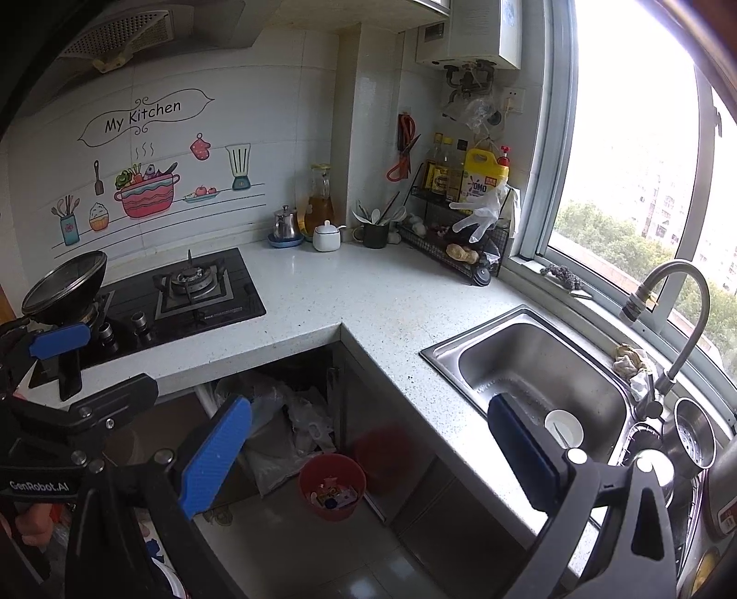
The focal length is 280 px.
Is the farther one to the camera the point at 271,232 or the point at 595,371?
the point at 271,232

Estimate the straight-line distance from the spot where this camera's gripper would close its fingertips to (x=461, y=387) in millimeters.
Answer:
385

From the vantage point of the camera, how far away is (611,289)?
609 millimetres

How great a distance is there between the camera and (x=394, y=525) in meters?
0.77

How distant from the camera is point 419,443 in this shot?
1.543ft

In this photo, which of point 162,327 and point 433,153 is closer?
point 162,327

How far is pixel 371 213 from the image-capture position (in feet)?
3.18

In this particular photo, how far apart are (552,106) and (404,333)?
0.82m

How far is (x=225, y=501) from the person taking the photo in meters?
0.82

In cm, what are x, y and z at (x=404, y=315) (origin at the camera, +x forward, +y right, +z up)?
(64.4, 7.7, -0.5)

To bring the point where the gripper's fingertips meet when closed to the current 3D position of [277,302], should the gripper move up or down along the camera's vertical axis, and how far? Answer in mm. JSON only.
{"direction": "up", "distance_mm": 64}

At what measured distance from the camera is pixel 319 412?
928mm

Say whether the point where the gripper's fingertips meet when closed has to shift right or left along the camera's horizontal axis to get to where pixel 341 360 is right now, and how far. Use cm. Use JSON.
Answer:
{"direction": "left", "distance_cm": 7.3}

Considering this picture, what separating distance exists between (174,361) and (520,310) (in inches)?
33.61

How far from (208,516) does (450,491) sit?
102.0 centimetres

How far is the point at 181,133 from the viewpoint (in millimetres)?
596

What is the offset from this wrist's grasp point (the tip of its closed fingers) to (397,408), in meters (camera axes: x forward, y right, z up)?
(0.345, 0.046, -0.130)

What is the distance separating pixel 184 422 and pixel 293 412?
405 mm

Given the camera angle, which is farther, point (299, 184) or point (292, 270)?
point (299, 184)

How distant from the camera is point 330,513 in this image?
0.76m

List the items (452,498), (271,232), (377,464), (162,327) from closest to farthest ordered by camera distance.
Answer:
(452,498), (162,327), (377,464), (271,232)

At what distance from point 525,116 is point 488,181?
25.6 cm

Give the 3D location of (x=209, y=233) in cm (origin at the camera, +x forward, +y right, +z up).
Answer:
(84.5, -57.1, 28.3)

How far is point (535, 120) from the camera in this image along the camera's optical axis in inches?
22.16

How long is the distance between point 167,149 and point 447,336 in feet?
3.26

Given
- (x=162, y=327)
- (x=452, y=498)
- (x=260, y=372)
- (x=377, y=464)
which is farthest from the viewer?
(x=260, y=372)

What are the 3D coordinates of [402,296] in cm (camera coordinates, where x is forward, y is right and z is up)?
(71.8, 8.1, 4.6)
